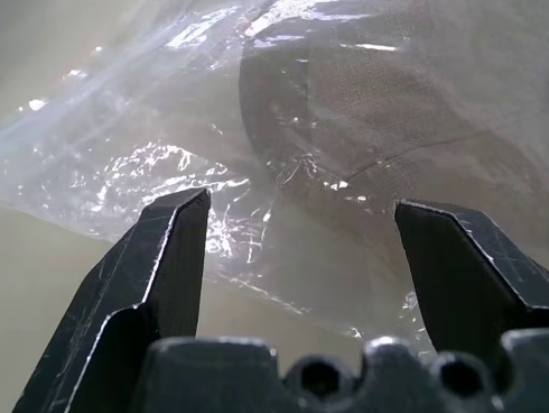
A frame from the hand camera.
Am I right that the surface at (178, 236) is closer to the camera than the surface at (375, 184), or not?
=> yes
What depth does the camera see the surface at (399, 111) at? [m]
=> 0.131 metres
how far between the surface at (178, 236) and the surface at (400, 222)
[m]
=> 0.053 metres
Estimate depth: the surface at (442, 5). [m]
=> 0.139 metres
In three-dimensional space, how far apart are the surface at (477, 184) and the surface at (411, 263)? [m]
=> 0.039 metres
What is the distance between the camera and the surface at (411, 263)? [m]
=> 0.096 metres
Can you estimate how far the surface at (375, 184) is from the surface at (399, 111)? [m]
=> 0.024 metres
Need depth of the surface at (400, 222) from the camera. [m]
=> 0.103 metres
